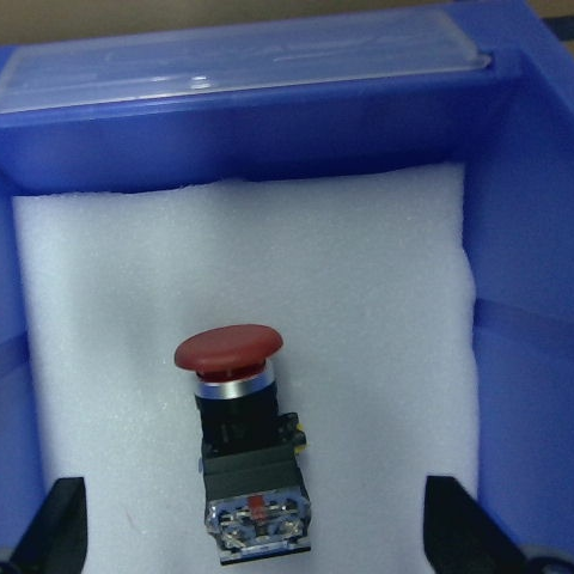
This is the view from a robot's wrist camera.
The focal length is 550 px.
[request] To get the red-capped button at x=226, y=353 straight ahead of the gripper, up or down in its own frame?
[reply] Up.
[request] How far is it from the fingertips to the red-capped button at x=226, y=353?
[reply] 0.043 m.
